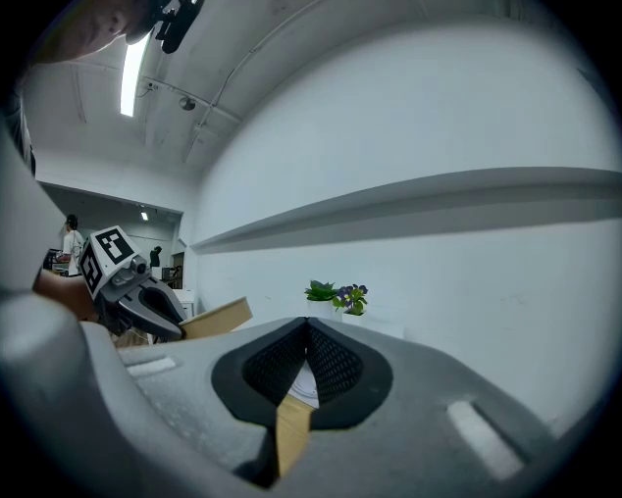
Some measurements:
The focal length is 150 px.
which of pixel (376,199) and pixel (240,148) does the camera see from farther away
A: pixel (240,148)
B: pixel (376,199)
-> A
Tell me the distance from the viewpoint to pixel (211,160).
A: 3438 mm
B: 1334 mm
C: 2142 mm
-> C
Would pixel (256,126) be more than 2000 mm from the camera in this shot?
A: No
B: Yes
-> A
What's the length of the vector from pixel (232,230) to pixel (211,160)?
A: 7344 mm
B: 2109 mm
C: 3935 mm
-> B
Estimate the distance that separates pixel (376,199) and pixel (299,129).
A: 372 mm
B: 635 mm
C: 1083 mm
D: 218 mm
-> B
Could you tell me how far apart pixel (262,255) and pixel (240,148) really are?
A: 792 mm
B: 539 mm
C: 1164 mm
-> C
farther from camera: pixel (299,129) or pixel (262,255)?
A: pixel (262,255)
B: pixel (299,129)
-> A
